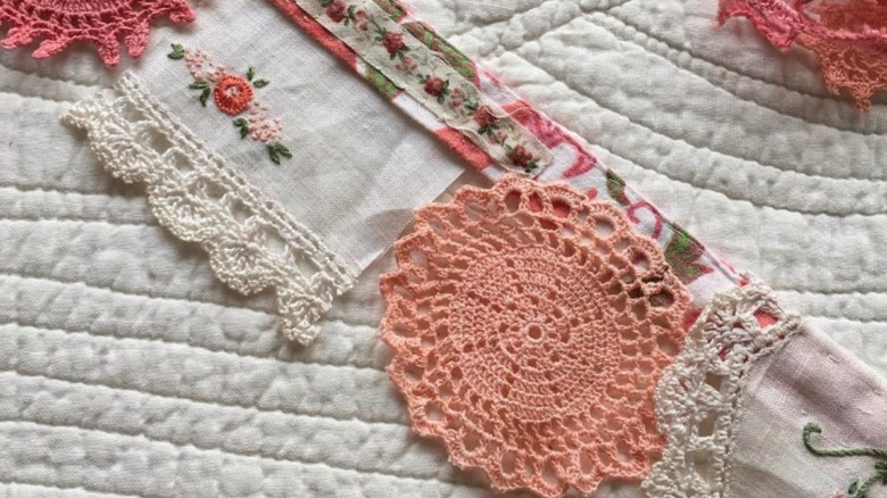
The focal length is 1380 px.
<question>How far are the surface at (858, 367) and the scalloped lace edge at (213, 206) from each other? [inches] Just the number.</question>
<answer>8.0</answer>
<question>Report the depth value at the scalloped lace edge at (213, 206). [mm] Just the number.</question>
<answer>432</answer>
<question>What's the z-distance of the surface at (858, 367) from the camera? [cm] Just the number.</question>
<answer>41.9</answer>
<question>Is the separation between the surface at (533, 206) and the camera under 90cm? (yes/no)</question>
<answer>yes</answer>
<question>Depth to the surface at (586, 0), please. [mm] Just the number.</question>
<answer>455</answer>
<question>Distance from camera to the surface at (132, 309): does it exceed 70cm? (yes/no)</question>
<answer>no</answer>
